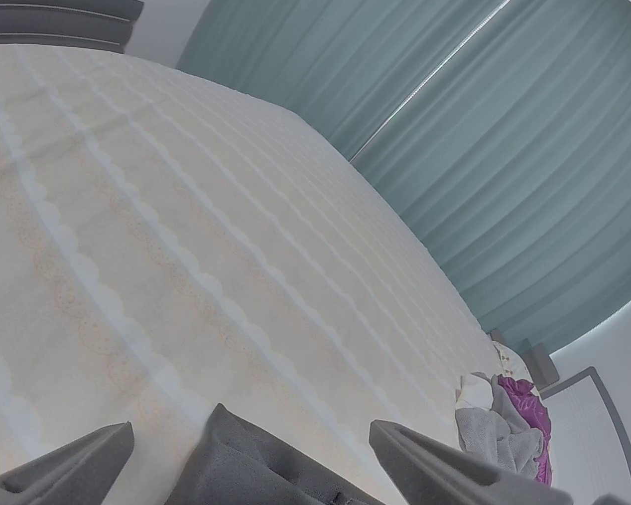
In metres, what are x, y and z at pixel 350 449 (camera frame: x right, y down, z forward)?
(0.037, 0.159, 0.178)

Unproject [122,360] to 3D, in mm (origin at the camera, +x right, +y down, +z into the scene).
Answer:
(-105, 58, 107)

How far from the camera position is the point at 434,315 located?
598 millimetres

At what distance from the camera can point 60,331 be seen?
0.296ft

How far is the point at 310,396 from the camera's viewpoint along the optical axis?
186 mm

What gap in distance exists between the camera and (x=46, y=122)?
0.553ft

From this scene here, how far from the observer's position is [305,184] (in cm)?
51.3

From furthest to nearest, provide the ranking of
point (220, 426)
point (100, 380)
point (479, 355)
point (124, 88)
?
point (479, 355), point (124, 88), point (220, 426), point (100, 380)

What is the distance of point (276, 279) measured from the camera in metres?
0.253

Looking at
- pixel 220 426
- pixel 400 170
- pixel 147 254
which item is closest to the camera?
pixel 220 426

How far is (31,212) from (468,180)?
162.0 cm

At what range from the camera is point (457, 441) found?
0.323m

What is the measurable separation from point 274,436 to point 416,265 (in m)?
0.739

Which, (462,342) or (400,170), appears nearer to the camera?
(462,342)

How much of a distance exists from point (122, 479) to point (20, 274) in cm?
13.2

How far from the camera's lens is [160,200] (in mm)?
213

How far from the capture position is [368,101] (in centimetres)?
140.5

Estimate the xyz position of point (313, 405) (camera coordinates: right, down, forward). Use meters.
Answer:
(0.002, 0.119, 0.182)

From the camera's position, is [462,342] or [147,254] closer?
[147,254]

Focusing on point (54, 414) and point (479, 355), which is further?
point (479, 355)

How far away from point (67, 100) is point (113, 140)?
109 millimetres

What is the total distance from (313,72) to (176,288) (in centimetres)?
171.0

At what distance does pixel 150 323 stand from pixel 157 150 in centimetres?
22.6
